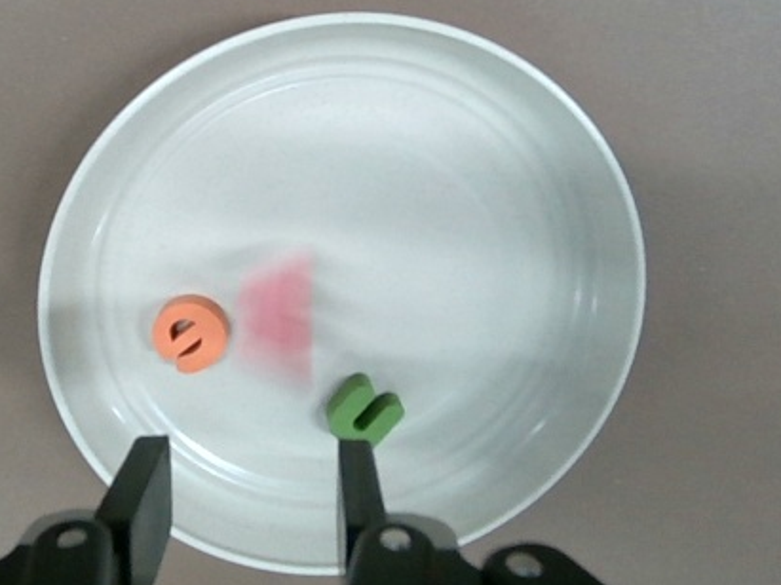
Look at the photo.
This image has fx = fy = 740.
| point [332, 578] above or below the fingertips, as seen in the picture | below |
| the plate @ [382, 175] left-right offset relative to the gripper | 4 centimetres to the right |
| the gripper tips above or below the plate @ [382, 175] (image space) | below |
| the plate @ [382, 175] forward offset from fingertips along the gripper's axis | 9 centimetres |
